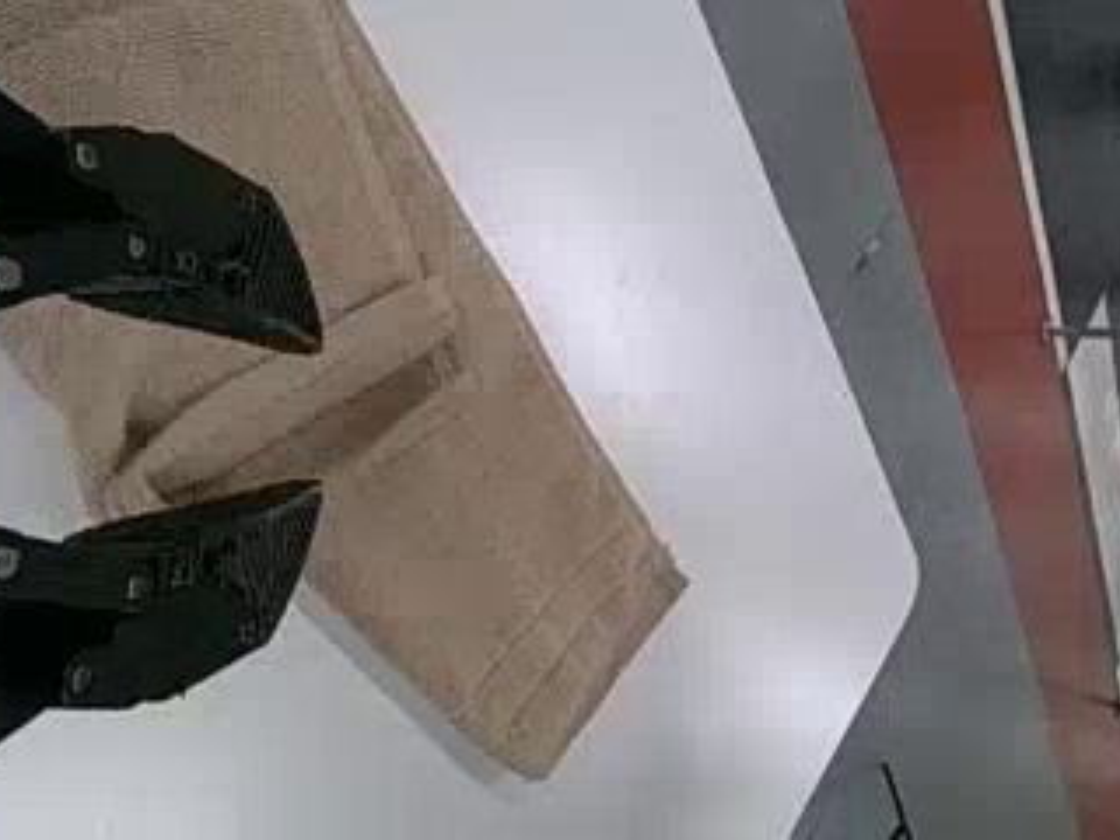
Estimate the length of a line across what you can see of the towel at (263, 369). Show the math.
Physical span ≈ 19.5 cm
Edge pixels: (80, 478), (481, 241)
Span in the image = sqrt((481 - 80)^2 + (478 - 241)^2) = 466 px
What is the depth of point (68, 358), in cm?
24.9
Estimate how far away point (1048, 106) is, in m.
2.855
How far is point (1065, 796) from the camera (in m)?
3.628
